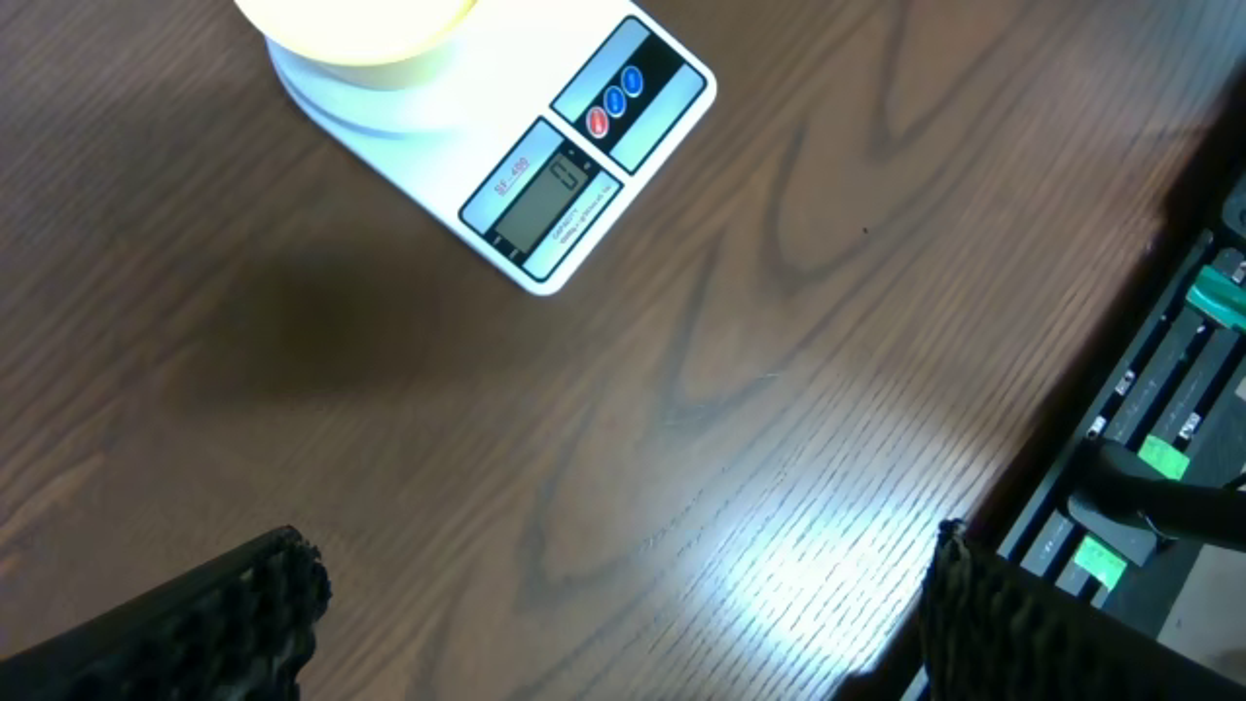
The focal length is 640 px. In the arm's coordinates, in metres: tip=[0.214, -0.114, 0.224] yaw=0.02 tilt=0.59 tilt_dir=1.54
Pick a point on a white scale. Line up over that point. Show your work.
White scale: pixel (526, 145)
Spot straight below the gripper: (610, 476)
Gap right in the image: about -0.046 m
Gap up in the image: about 0.165 m
Image right, in the arm's axes = (cos(yaw), sin(yaw)) = (cos(0.02), sin(0.02)) = (1.000, 0.020)
Image up, in the arm's axes = (-sin(yaw), cos(yaw)) = (-0.020, 1.000)
Move = gap right * image right + gap up * image up = -0.046 * (1.000, 0.020) + 0.165 * (-0.020, 1.000) = (-0.049, 0.164) m
New position = tip + move = (0.214, -0.114) + (-0.049, 0.164) = (0.165, 0.050) m
Distance to move = sqrt((-0.049)^2 + 0.164^2) = 0.171 m
Lined up to begin with (within 0.02 m)? 0.171 >= 0.02, so no
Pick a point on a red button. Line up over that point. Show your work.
Red button: pixel (598, 119)
Spot straight below the gripper: (610, 476)
Gap right in the image: about -0.009 m
Gap up in the image: about 0.181 m
Image right, in the arm's axes = (cos(yaw), sin(yaw)) = (cos(0.02), sin(0.02)) = (1.000, 0.020)
Image up, in the arm's axes = (-sin(yaw), cos(yaw)) = (-0.020, 1.000)
Move = gap right * image right + gap up * image up = -0.009 * (1.000, 0.020) + 0.181 * (-0.020, 1.000) = (-0.013, 0.181) m
New position = tip + move = (0.214, -0.114) + (-0.013, 0.181) = (0.201, 0.067) m
Distance to move = sqrt((-0.013)^2 + 0.181^2) = 0.181 m
Lined up to begin with (within 0.02 m)? 0.181 >= 0.02, so no
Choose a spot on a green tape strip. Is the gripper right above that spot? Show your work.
Green tape strip: pixel (1097, 557)
Spot straight below the gripper: (610, 476)
Gap right in the image: about 0.250 m
Gap up in the image: about -0.040 m
Image right, in the arm's axes = (cos(yaw), sin(yaw)) = (cos(0.02), sin(0.02)) = (1.000, 0.020)
Image up, in the arm's axes = (-sin(yaw), cos(yaw)) = (-0.020, 1.000)
Move = gap right * image right + gap up * image up = 0.250 * (1.000, 0.020) + (-0.040) * (-0.020, 1.000) = (0.251, -0.035) m
New position = tip + move = (0.214, -0.114) + (0.251, -0.035) = (0.465, -0.149) m
Distance to move = sqrt(0.251^2 + (-0.035)^2) = 0.253 m
Lined up (within 0.02 m)? 0.253 >= 0.02, so no
